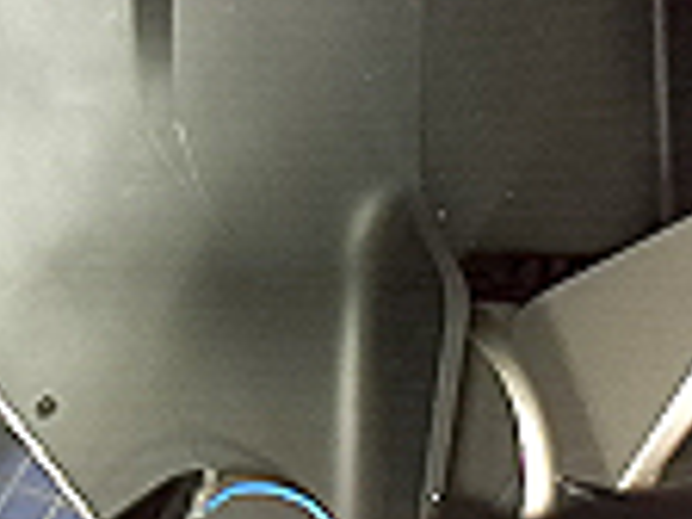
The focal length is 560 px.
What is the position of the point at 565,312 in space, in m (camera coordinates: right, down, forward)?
(0.084, 0.021, 0.228)

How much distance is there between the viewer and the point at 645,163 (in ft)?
1.252

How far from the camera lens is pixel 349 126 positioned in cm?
27.3

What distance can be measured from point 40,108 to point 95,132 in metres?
0.024

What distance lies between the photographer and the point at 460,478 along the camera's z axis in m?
0.269

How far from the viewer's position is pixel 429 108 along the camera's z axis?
32.3cm

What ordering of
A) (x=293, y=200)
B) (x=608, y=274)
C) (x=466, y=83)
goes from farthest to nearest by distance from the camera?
(x=466, y=83), (x=293, y=200), (x=608, y=274)

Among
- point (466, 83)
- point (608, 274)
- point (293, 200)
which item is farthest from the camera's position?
point (466, 83)

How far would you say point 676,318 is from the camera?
19.9cm

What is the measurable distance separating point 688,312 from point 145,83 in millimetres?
225

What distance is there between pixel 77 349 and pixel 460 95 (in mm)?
248

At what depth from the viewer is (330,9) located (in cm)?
26.6

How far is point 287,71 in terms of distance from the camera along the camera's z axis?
261 millimetres

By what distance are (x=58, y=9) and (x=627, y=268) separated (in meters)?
0.244

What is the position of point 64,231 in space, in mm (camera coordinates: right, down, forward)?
(-123, -12, 229)

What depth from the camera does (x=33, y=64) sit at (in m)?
0.219

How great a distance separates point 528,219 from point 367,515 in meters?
0.197

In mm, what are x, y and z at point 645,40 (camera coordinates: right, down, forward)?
(186, -138, 382)

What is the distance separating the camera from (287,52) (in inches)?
10.25

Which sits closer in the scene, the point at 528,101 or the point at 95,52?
the point at 95,52

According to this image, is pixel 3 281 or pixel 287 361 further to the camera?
pixel 287 361

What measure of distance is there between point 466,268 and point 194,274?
0.538 feet
